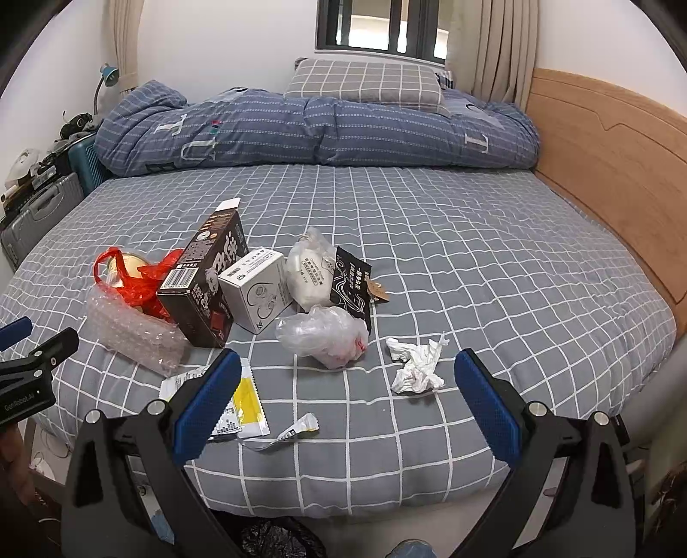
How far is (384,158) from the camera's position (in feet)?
2.581

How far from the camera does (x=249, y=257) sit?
28.6 cm

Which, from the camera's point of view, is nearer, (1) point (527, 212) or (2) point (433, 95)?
(1) point (527, 212)

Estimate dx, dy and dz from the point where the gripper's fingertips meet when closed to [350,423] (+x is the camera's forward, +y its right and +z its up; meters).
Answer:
(0.084, 0.000, -0.091)

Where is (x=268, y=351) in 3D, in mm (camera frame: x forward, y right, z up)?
(262, -86, -75)

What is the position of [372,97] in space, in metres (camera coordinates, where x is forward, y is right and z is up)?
(0.779, 0.081, 0.652)

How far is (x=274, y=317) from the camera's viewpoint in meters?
0.305

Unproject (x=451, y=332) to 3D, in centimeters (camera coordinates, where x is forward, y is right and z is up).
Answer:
(30.6, 12.5, -6.4)

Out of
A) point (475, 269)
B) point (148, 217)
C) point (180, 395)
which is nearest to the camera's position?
point (180, 395)

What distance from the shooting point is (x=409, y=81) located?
0.780m

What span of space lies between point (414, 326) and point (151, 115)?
1228 millimetres

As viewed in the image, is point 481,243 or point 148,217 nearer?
point 481,243

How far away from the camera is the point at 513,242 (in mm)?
474

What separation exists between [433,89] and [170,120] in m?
0.978

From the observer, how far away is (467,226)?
1.665 feet

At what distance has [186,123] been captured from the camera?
67.0 cm

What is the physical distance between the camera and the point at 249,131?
0.688m

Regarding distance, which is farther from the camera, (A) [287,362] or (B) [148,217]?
(B) [148,217]

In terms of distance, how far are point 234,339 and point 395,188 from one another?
56.5 centimetres

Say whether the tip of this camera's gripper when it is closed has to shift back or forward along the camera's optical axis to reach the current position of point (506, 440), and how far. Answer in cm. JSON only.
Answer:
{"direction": "back", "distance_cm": 7.0}

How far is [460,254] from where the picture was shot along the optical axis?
0.430 meters

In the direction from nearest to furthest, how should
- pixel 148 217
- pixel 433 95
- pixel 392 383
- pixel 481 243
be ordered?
pixel 392 383 < pixel 481 243 < pixel 148 217 < pixel 433 95

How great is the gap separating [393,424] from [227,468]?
157 millimetres

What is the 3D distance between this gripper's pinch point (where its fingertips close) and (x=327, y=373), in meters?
0.134

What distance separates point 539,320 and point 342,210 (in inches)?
16.82

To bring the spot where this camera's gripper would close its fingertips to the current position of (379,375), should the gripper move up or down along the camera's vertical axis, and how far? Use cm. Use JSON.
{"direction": "down", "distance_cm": 6.0}

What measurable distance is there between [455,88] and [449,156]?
0.545 meters
